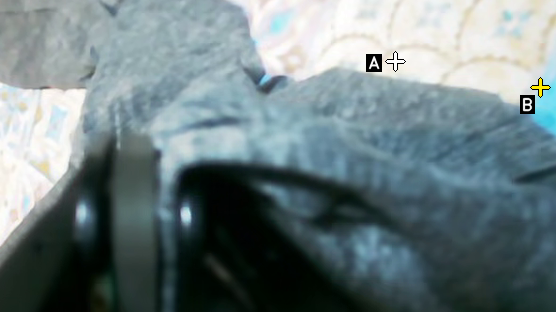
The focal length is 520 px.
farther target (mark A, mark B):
Mark A.
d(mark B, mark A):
5.3 centimetres.
